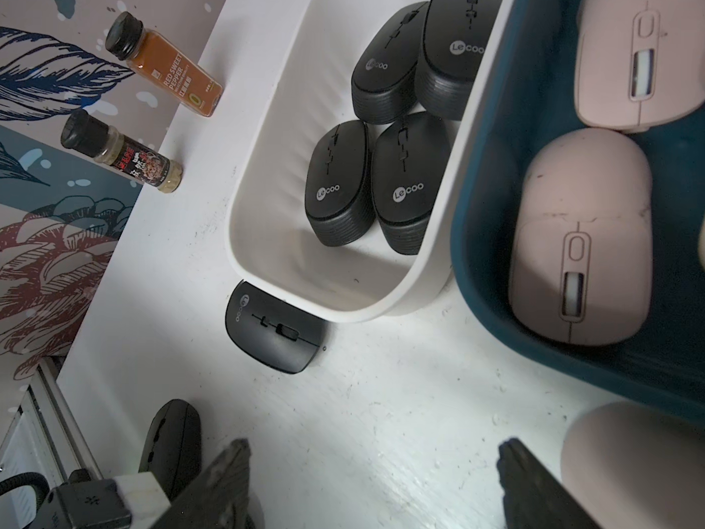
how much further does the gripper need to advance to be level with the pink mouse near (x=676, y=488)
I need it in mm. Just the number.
13
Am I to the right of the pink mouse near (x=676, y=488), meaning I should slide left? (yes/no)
No
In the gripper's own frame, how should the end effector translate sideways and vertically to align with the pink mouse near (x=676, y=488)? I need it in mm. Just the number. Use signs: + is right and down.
(109, 34)
